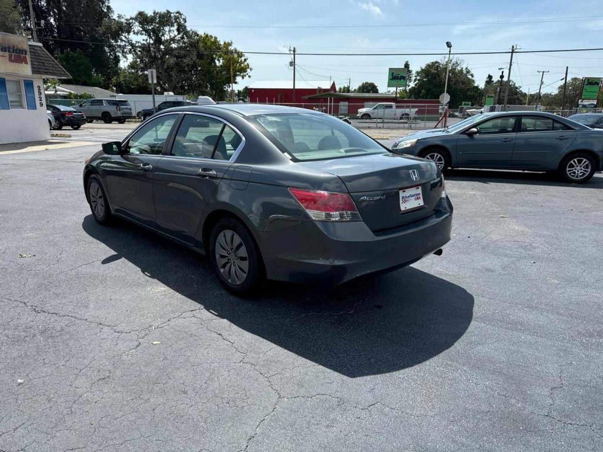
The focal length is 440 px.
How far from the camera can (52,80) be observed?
47.8m

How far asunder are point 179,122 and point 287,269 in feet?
7.08

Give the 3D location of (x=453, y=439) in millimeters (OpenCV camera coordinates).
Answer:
(795, 1119, 2311)

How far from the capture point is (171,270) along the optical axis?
4.57m

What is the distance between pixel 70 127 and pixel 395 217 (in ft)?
100

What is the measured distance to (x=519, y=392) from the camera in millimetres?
2693

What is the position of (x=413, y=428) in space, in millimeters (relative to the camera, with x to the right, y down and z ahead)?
(604, 1097, 2387)

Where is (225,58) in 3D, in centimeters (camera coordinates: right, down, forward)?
(-1054, -2339, 6153)

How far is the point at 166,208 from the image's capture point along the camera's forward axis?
4469 mm

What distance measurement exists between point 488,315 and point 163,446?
271cm

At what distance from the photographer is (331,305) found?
3830 mm

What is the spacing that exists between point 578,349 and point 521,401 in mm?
890

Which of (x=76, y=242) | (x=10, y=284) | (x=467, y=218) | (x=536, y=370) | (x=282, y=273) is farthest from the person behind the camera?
(x=467, y=218)

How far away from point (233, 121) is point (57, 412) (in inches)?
101

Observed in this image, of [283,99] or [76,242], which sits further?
[283,99]

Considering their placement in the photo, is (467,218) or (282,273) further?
(467,218)

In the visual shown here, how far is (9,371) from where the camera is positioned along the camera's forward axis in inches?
113

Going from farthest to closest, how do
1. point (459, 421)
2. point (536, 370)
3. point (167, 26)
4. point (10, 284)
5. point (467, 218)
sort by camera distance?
point (167, 26) > point (467, 218) > point (10, 284) > point (536, 370) > point (459, 421)

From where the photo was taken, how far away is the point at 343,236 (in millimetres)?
3129

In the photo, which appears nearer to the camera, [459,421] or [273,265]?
[459,421]

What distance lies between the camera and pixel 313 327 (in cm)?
345

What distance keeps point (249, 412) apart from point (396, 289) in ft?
6.83

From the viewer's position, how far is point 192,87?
2399 inches
